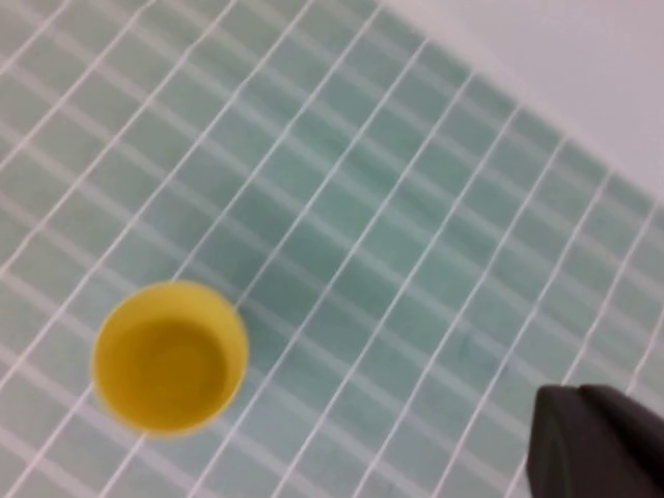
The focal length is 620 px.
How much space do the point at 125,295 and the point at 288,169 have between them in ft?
0.515

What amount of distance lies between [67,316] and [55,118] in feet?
0.491

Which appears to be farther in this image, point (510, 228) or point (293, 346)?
point (510, 228)

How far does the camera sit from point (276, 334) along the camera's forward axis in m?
0.464

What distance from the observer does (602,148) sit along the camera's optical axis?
0.538m

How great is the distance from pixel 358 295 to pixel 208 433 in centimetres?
14.9

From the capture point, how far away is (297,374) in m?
0.460

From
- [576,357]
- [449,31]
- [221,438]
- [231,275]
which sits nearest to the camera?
[221,438]

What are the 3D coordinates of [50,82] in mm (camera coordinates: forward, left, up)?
(476, 206, 132)

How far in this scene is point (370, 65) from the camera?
20.98 inches

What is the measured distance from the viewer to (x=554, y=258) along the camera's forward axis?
521mm

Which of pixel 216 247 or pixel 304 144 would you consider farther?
pixel 304 144

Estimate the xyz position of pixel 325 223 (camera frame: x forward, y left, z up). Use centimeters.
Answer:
(49.2, -0.1, 2.7)

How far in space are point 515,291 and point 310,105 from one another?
0.224 metres

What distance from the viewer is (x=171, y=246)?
465mm

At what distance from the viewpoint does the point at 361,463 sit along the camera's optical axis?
453 mm

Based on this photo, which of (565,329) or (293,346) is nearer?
(293,346)

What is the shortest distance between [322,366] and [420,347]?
79 mm

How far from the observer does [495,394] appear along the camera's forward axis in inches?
19.06

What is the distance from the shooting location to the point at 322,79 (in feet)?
1.709

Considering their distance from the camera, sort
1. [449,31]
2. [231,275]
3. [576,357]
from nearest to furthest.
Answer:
[231,275] < [576,357] < [449,31]

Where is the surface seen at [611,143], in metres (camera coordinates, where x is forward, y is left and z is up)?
(0.526, -0.238, 0.095)

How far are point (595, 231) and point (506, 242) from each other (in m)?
0.081
